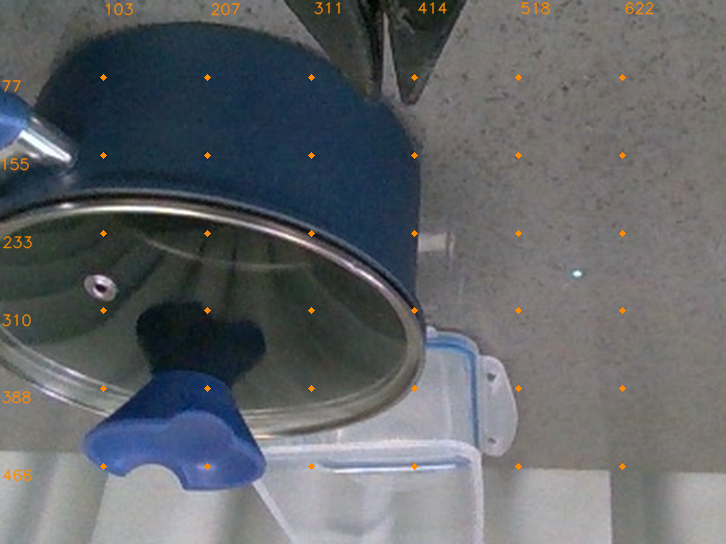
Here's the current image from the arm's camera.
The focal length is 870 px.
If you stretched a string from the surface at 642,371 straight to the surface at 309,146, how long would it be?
about 0.319 m
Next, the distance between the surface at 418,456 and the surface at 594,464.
about 0.142 m
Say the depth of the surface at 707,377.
about 0.528 m
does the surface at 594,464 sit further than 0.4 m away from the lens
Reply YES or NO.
YES
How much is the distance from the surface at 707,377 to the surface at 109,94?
about 0.400 m
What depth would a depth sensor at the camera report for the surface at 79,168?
about 0.280 m
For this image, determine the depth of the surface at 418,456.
about 0.639 m
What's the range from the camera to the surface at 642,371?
about 0.527 m
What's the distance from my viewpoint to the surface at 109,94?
about 0.300 m
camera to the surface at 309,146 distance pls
about 0.296 m
